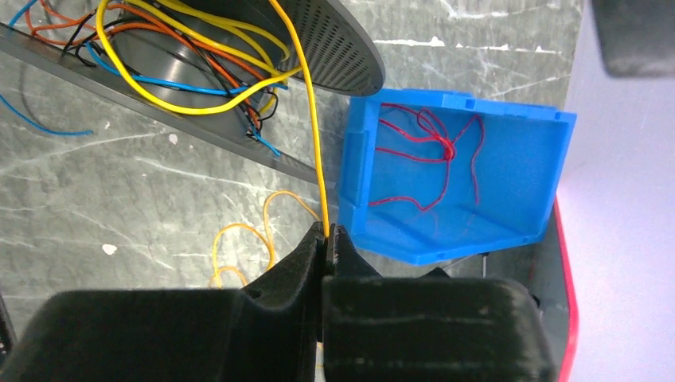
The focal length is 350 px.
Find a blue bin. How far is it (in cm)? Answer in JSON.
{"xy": [465, 227], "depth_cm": 40.1}
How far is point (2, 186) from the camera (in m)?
0.24
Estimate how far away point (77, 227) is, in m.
0.27
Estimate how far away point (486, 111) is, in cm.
30.0
